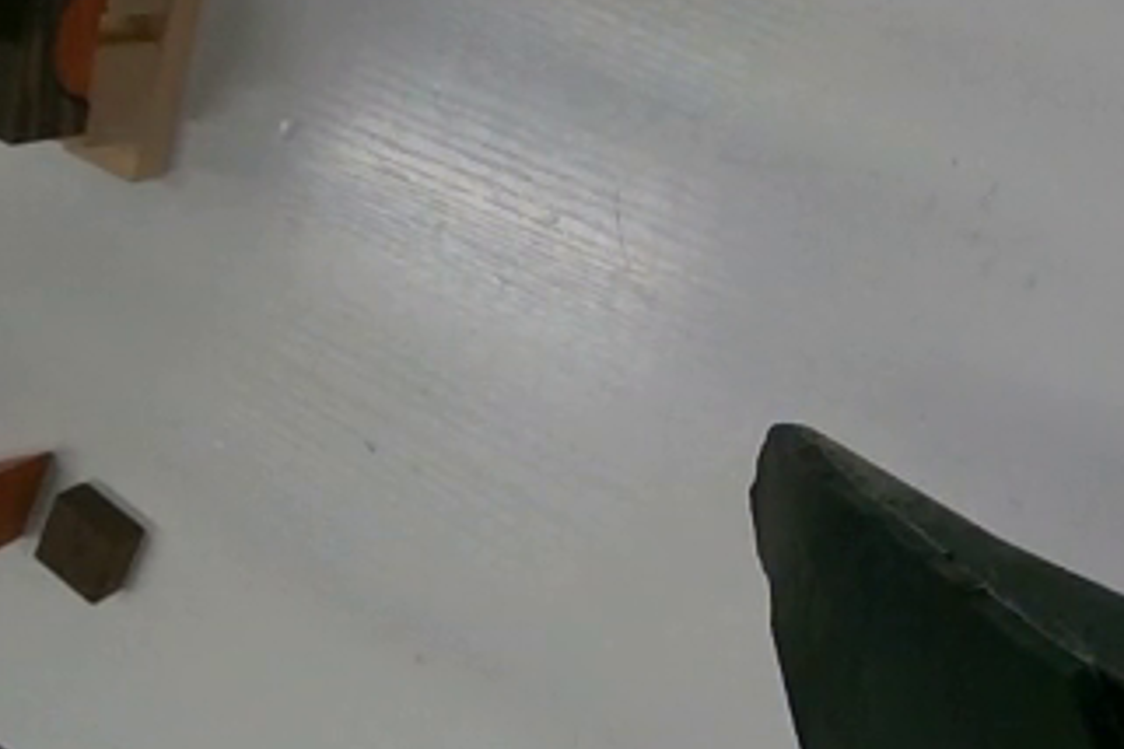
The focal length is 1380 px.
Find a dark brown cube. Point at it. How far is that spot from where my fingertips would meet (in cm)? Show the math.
Where the fingertips would meet: pixel (356, 451), depth ≈ 14.9 cm
Dark brown cube: pixel (92, 540), depth ≈ 46.5 cm
Ahead = object depth - fingertip depth = 46.5 - 14.9 = 31.6 cm
Right of the fingertips ≈ -10.1 cm
Down from the fingertips ≈ 7.0 cm
Total distance = sqrt(ahead^2 + right^2 + down^2) = sqrt(31.6^2 + (-10.1)^2 + 7.0^2) = 33.9 cm
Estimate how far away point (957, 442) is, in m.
0.34
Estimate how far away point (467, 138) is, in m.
0.38
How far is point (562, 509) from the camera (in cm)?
39.1
